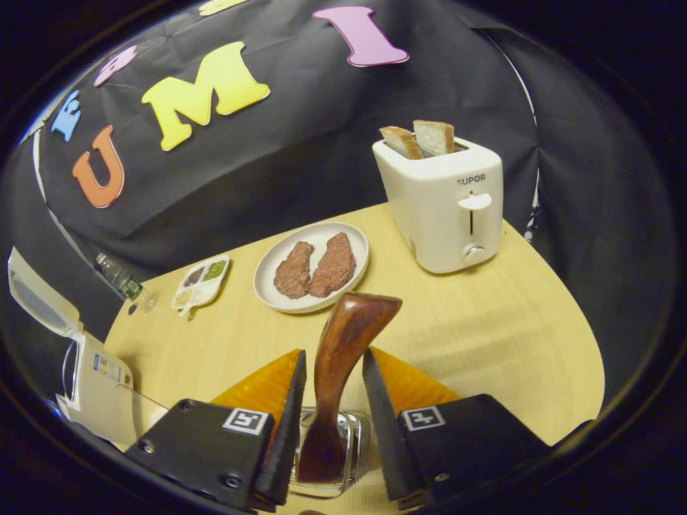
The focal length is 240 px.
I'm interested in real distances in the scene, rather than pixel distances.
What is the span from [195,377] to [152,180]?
63.9 centimetres

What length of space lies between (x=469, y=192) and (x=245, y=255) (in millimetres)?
467

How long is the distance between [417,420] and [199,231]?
0.749 m

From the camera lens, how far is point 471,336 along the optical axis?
7.88 inches

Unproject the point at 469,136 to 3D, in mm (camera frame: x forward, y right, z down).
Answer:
(474, 352, -376)

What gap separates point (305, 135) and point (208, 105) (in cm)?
29.7

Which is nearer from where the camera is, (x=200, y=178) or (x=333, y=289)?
(x=333, y=289)

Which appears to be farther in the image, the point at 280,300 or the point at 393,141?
the point at 280,300

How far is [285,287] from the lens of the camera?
1.123 ft

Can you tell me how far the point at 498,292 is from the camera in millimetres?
223

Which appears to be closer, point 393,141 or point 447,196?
point 447,196

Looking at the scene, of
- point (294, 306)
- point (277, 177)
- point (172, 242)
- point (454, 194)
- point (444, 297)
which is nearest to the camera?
point (454, 194)

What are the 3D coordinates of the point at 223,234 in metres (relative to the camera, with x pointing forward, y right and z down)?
(0.633, -0.365, -0.081)

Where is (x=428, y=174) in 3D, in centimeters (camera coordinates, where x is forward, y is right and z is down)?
(19.0, 7.9, -8.7)

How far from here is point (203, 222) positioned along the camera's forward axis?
0.599 meters

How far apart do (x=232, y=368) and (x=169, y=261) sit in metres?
0.636

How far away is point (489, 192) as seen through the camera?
18.9 cm

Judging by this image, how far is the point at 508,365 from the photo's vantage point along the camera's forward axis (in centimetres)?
15.6

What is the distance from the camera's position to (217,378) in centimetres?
25.3

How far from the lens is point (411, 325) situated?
23.9 cm

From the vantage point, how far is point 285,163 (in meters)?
0.524

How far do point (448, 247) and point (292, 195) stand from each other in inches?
18.20

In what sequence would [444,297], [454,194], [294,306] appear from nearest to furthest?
[454,194] < [444,297] < [294,306]
